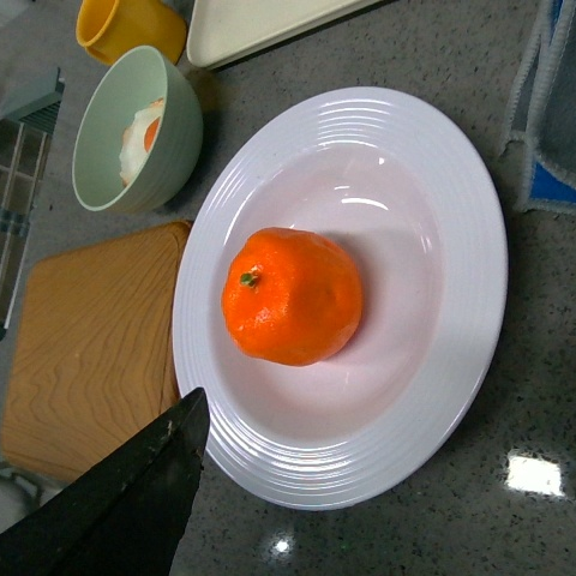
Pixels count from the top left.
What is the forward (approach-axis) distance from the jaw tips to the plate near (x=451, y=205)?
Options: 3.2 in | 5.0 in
5.0 in
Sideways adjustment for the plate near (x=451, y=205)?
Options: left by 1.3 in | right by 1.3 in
right by 1.3 in
